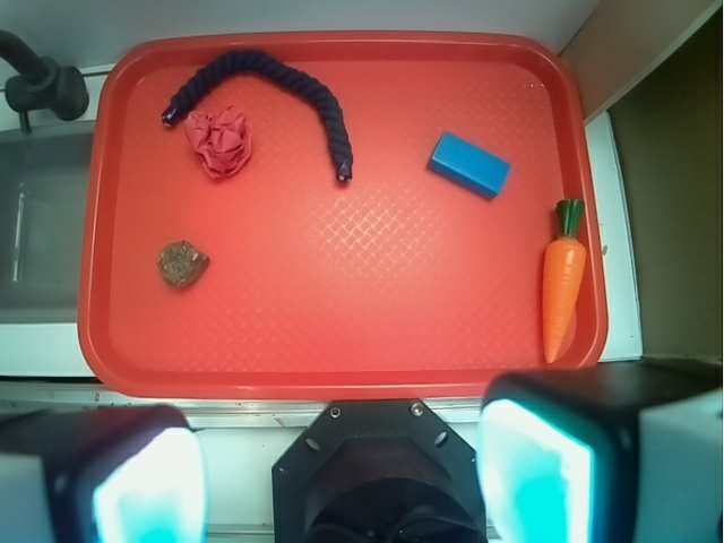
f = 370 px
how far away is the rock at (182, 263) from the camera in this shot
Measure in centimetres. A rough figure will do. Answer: 27cm
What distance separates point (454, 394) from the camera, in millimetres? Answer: 272mm
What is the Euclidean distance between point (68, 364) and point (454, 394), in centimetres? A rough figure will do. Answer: 31cm
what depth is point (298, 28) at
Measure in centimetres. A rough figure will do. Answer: 31cm
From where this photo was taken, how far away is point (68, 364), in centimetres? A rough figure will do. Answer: 29cm
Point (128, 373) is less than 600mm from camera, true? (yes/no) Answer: Yes
